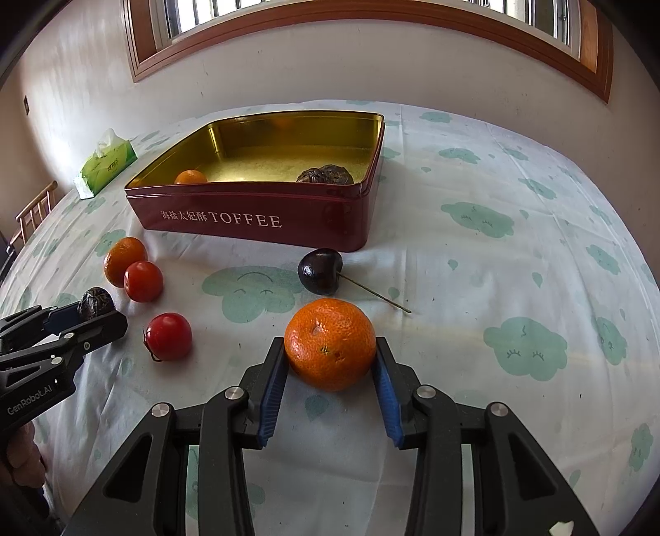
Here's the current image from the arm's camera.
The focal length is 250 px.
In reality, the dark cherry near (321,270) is 2.5 cm wide.
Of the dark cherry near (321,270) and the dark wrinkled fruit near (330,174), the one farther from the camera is the dark wrinkled fruit.
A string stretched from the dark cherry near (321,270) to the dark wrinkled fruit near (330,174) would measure 9.7 cm.
